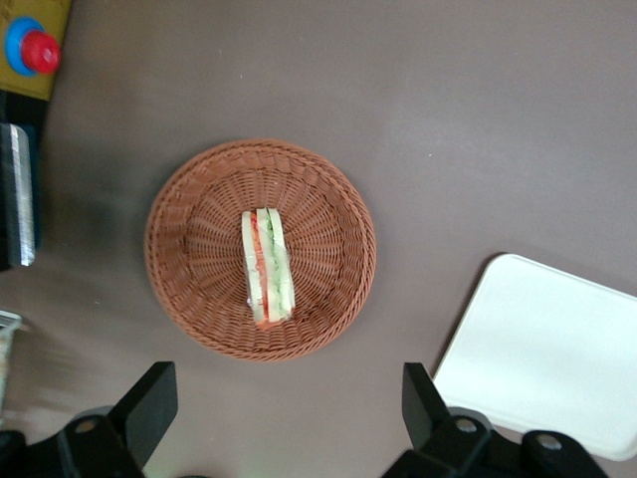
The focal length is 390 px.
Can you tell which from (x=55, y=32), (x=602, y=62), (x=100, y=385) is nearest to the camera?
(x=55, y=32)

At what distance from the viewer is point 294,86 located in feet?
1.62

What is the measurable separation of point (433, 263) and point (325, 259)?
0.515 feet

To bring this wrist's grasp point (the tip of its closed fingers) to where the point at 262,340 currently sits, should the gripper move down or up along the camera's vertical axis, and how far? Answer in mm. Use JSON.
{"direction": "down", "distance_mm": 81}

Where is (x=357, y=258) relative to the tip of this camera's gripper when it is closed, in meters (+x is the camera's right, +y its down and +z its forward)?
(0.060, -0.034, 0.345)

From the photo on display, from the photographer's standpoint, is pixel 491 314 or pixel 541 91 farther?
pixel 491 314

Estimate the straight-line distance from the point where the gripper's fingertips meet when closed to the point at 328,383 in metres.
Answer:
0.47

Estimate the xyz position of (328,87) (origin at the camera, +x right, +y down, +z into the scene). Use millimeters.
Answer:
(10, -202, 496)

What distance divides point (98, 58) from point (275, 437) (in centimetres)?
60.1

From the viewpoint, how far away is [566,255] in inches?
21.95

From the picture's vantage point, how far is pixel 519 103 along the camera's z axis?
0.51 metres

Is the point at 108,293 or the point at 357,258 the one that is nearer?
the point at 357,258

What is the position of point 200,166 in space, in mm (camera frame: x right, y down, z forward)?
(-145, -93, 463)

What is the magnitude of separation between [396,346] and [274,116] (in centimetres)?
37.7

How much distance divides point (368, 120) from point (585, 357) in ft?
1.62

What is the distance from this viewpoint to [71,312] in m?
0.56

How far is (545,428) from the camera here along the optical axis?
2.060 ft

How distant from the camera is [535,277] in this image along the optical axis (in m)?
0.56

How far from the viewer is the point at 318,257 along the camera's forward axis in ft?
1.75

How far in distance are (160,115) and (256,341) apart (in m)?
0.33

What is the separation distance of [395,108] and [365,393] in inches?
16.82

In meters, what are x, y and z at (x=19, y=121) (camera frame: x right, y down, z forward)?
(-0.343, -0.139, 0.436)

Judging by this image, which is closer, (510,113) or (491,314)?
(510,113)

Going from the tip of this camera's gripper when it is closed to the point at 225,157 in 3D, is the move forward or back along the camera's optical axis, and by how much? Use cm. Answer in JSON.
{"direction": "forward", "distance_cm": 30.4}

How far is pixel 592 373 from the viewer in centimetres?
60.5

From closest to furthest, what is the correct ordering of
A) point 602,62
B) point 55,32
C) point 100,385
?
point 55,32 < point 602,62 < point 100,385

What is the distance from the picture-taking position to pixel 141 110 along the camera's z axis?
0.50 metres
